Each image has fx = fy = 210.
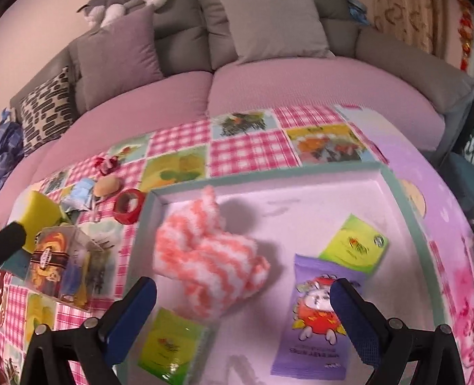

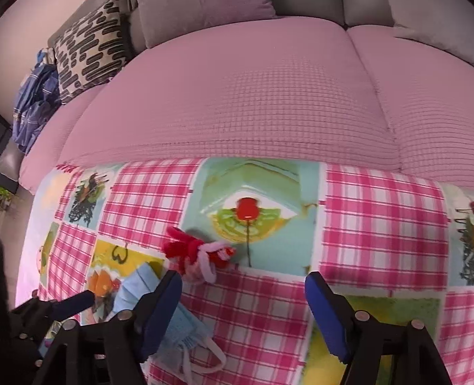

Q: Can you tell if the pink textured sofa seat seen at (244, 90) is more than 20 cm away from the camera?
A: yes
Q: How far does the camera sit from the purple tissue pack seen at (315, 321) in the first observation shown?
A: 12.3 cm
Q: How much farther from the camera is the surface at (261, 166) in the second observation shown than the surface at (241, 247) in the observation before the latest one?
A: 2.9 cm
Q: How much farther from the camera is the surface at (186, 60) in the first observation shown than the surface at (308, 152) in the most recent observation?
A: 57.5 cm
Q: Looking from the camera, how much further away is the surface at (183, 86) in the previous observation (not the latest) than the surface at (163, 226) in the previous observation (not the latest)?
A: 48.2 cm
